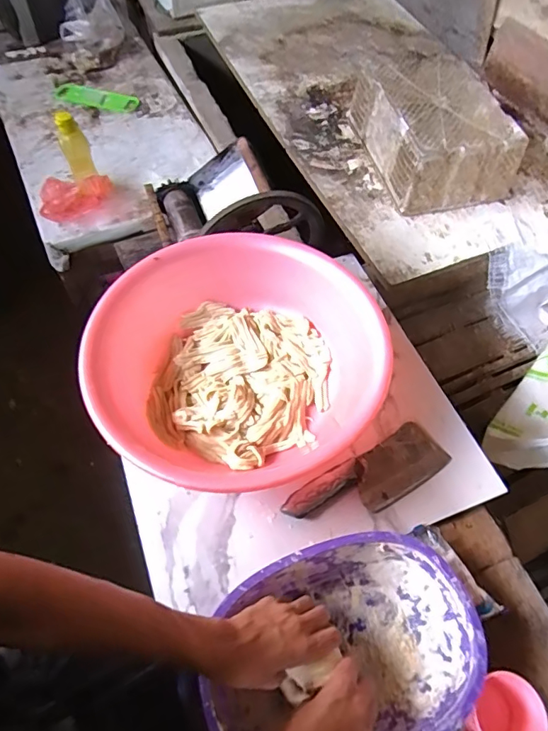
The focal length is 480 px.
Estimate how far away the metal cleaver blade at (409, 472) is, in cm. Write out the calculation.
Edge pixels: (360, 498), (435, 441)
Physical span ≈ 13.6 cm
Span in the image = √((435 − 360)² + (498 − 441)²) = 94 px
Depth = focal length × physical span ÷ span in the image = 480 × 13.6 ÷ 94 = 69.4 cm
